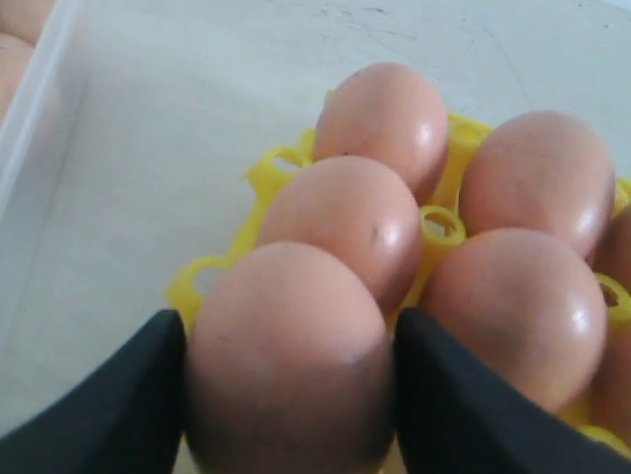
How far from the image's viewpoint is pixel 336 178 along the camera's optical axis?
12.2 cm

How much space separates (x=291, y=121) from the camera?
258 millimetres

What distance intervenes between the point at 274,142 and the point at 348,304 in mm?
161

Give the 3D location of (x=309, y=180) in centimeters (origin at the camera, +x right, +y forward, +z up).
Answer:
(-0.1, 12.4, 1.2)

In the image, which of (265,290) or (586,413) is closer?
(265,290)

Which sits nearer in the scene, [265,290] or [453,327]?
[265,290]

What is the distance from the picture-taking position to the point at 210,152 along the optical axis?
0.234 metres

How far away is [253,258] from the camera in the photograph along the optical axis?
10.2 cm

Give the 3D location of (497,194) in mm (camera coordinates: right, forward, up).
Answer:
(45, 144, 11)

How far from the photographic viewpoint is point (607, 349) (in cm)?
12.4

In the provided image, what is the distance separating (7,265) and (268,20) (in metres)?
0.199

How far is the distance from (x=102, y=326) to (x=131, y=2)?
0.191m

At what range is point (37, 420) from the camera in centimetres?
7.9

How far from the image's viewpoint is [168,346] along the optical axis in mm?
104

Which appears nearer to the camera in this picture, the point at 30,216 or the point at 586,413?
the point at 586,413

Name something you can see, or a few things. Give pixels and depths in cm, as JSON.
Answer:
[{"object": "yellow tray", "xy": [459, 149], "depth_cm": 16.0}]

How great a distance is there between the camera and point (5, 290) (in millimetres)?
170

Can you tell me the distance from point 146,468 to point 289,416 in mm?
27
